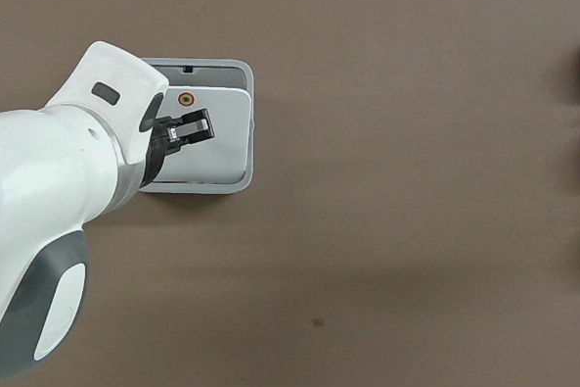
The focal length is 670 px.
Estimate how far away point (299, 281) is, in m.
0.857
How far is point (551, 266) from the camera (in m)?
0.858
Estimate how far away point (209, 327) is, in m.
0.848
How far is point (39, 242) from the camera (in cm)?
42.1
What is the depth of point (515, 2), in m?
0.902
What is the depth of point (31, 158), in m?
0.399
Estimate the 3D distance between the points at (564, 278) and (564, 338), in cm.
7.5
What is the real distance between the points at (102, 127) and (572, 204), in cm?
68.4
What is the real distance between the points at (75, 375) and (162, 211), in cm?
23.2
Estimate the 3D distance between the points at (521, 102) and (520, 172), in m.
0.094
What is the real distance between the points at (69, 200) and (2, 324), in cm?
8.7
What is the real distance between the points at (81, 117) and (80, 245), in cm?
9.1
